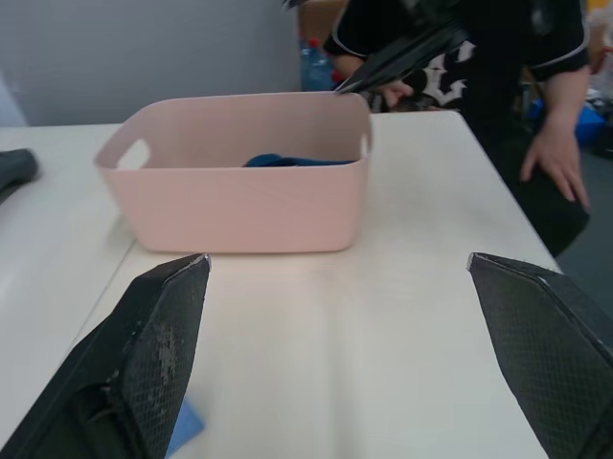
The spot at [348, 252] — depth? [millimeters] -> 343 mm
Along the viewing direction, how far away is the spot at [432, 229]? [millimeters] -> 361 mm
Along the viewing direction, how far away is the spot at [14, 185]? [millimeters] -> 475 mm
Which one's further back, the spot at [480, 229] or the spot at [346, 424]? -> The spot at [480, 229]
